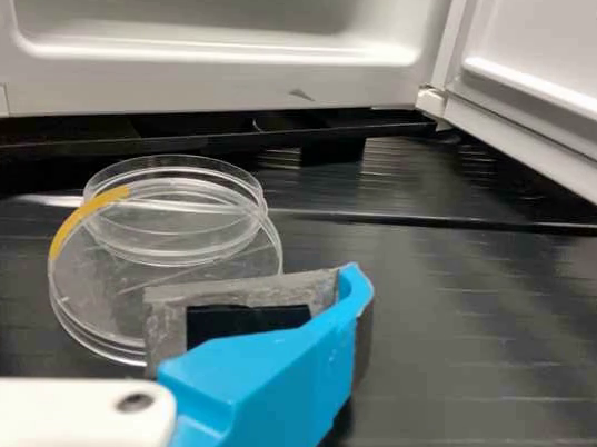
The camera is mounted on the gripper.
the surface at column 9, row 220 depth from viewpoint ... 26cm
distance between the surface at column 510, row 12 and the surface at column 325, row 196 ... 16cm
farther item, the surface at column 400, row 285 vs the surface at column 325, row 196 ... the surface at column 325, row 196
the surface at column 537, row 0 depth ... 28cm
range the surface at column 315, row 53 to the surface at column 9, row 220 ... 23cm
